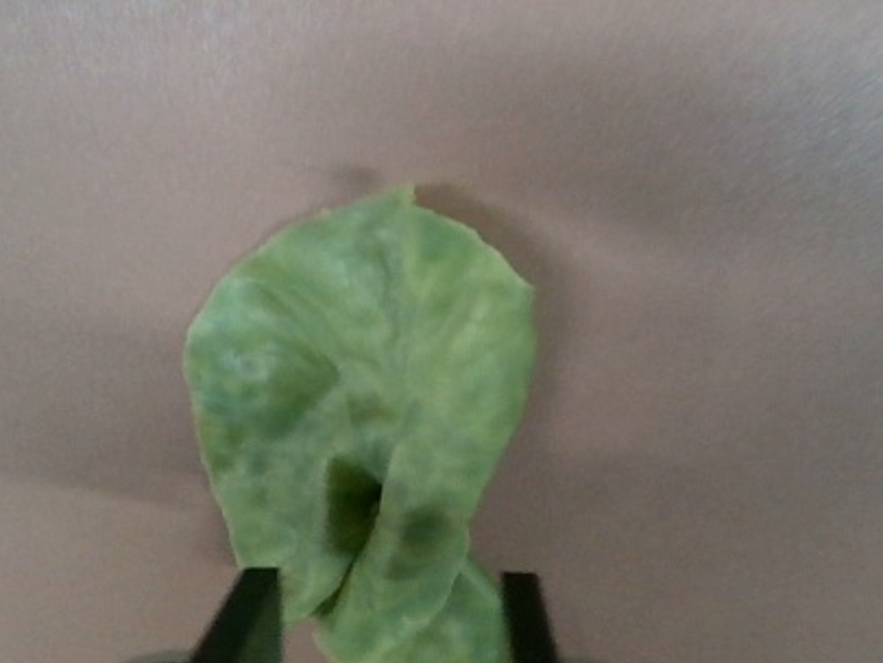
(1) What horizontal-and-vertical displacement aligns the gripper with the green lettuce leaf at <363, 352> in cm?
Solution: 0.6 centimetres to the left, then 5.5 centimetres up
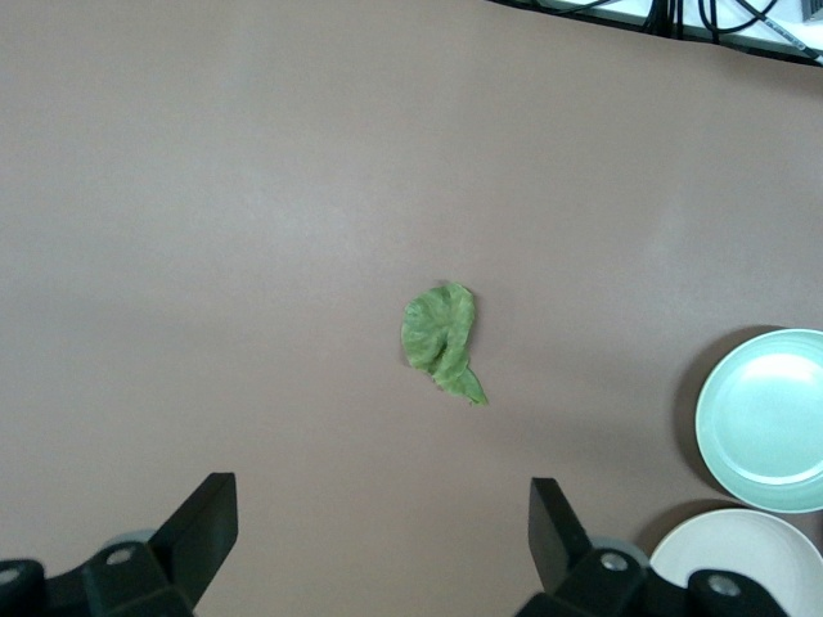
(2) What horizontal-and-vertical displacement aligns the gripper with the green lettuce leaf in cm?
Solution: 3.6 centimetres to the right, then 2.3 centimetres up
